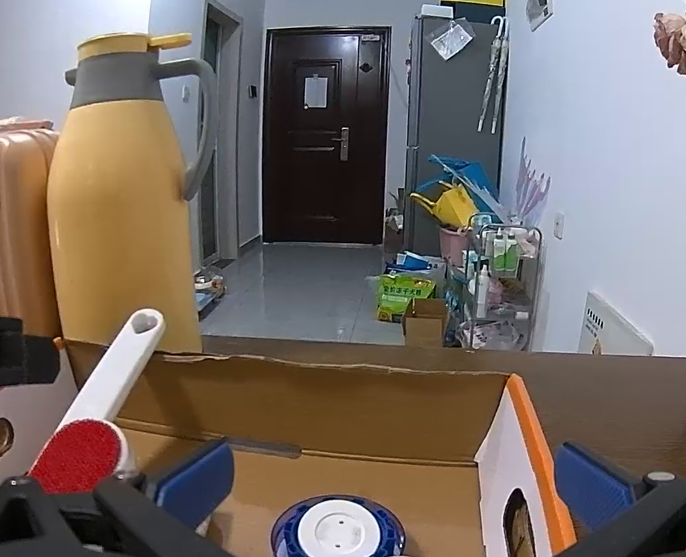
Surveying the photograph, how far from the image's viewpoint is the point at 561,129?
1.665 meters

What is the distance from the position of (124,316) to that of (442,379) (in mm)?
278

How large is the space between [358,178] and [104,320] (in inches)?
169.57

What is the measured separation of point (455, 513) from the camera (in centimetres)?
25.8

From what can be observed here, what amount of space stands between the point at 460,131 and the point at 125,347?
277.8 cm

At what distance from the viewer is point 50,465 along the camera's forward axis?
0.214 m

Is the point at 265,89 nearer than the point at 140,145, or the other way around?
the point at 140,145

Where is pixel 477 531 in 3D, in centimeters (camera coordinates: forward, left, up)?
(24.3, -7.3, -14.0)

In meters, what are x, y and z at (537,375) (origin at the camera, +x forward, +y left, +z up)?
(0.437, -0.184, -0.091)

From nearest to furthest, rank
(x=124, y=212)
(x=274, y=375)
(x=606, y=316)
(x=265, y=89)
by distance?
(x=274, y=375) < (x=124, y=212) < (x=606, y=316) < (x=265, y=89)

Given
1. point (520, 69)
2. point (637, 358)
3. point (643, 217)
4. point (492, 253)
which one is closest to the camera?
point (637, 358)

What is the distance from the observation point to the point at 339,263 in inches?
164.49

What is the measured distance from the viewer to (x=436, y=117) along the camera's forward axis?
9.162 feet

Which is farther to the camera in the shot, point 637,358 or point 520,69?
point 520,69

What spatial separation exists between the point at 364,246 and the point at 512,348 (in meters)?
2.818

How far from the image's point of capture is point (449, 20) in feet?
8.617

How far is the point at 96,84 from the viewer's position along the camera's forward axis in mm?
376

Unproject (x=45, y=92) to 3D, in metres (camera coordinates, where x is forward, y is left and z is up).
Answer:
(2.494, 1.844, 1.179)

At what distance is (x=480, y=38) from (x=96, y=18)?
2.266 m

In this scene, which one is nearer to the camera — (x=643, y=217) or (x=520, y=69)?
(x=643, y=217)

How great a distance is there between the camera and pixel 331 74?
14.426 ft

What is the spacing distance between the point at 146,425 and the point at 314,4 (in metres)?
4.763

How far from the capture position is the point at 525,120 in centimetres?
222.5
